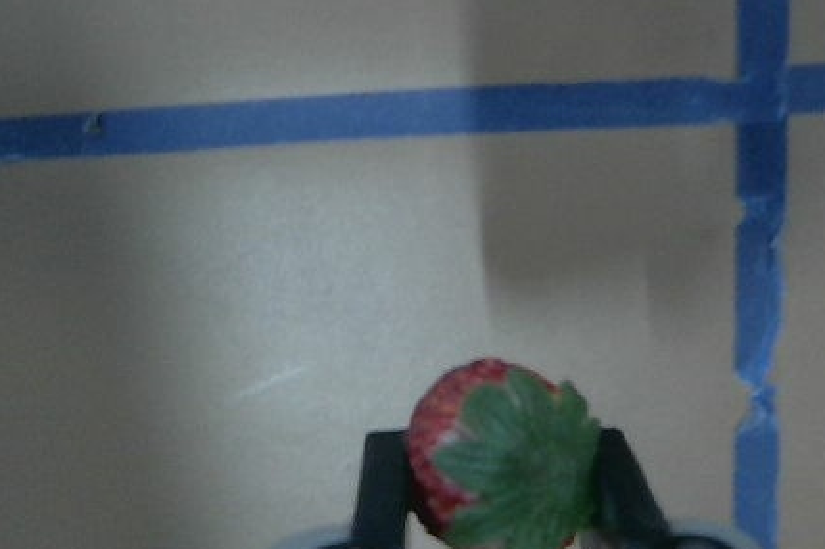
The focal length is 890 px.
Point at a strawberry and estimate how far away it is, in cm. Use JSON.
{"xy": [503, 442], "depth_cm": 13.9}
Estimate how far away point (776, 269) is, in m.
0.18
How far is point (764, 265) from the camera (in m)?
0.18
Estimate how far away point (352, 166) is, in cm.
18.7
